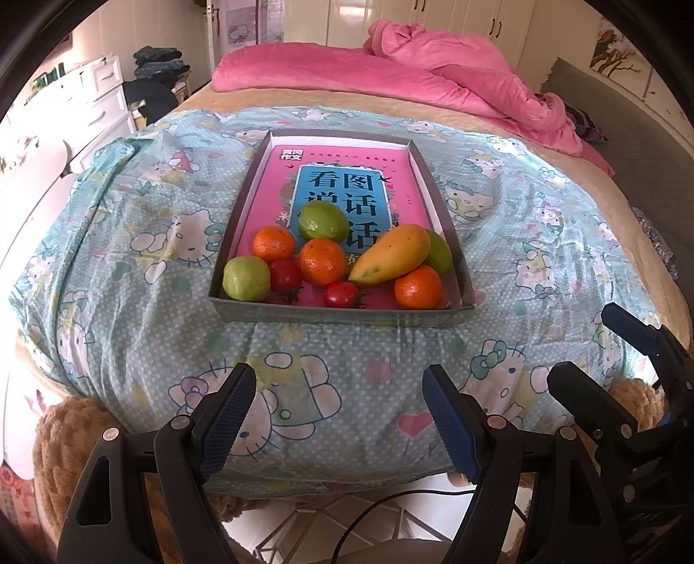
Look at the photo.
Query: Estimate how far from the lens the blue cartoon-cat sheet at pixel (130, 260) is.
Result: 9.0 in
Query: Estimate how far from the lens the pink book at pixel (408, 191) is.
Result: 13.1 in
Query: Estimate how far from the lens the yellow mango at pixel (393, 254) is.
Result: 8.2 in
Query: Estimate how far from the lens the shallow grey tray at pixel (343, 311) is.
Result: 8.0 in
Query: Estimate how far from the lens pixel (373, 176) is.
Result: 13.5 in
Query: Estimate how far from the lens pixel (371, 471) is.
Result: 7.4 in
